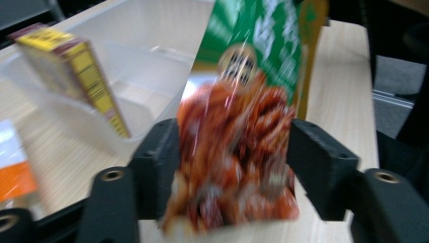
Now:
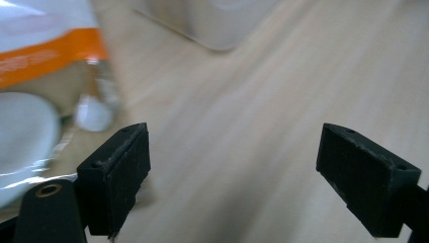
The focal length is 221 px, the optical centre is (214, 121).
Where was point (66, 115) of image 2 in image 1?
out of view
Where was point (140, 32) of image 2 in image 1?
[69, 153]
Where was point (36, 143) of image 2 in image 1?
out of view
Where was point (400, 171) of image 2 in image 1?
on the gripper
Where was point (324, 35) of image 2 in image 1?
hidden
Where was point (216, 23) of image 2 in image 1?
[128, 147]
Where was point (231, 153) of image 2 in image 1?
out of view
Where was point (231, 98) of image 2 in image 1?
hidden
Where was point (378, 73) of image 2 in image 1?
hidden
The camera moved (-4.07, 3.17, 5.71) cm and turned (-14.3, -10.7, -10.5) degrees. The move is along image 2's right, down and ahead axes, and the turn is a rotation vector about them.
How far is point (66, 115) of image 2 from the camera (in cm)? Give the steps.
In image 1: out of view, so can't triangulate
Depth by eye ≈ 14.5 cm
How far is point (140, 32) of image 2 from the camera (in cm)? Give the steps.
In image 1: (69, 153)
Lens distortion: small
With the camera's turn undone = (69, 153) rotated by (14.3, 10.7, 10.5) degrees = (123, 76)
Shift in y = 76 − 32 = 44 px
Pixels from centre = 76 − 121 = -45 px
Depth = (focal length × move down − pixels from centre × move ahead) ÷ shift = (221 × 3.17 − (-45) × 5.71) ÷ 44 = (700.57 − (-256.95)) ÷ 44 = 957.52 ÷ 44 = 21.8 cm
